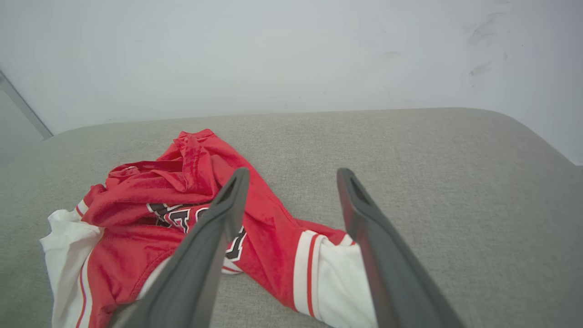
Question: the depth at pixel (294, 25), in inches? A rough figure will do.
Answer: Approximately 20 inches.

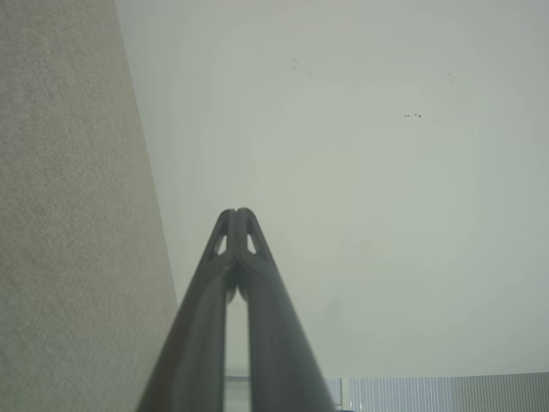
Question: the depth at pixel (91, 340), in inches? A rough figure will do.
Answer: Approximately 9 inches.

